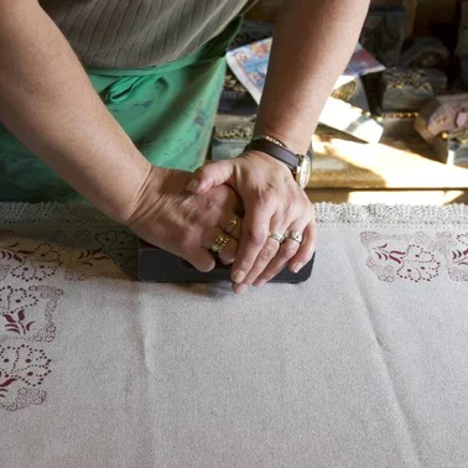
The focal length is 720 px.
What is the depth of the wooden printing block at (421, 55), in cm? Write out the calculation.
Edges: (401, 54), (450, 55)
Physical size ≈ 13.9 cm
Size in pixels = sqrt((450 - 401)^2 + (55 - 54)^2) = 49 px
Distance = focal length * physical size / size in pixels = 720 * 13.9 / 49 = 204.2 cm
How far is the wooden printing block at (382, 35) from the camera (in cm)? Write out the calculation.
Edges: (386, 5), (386, 65)
Physical size ≈ 17.1 cm
Size in pixels = 65 - 5 = 60 px
Distance = focal length * physical size / size in pixels = 720 * 17.1 / 60 = 205.2 cm
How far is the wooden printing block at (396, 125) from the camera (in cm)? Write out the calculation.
Edges: (376, 116), (417, 115)
Physical size ≈ 11.5 cm
Size in pixels = sqrt((417 - 376)^2 + (116 - 115)^2) = 41 px
Distance = focal length * physical size / size in pixels = 720 * 11.5 / 41 = 202.0 cm
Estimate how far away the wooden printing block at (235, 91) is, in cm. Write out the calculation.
Edges: (228, 68), (228, 114)
Physical size ≈ 12.4 cm
Size in pixels = 114 - 68 = 46 px
Distance = focal length * physical size / size in pixels = 720 * 12.4 / 46 = 194.1 cm
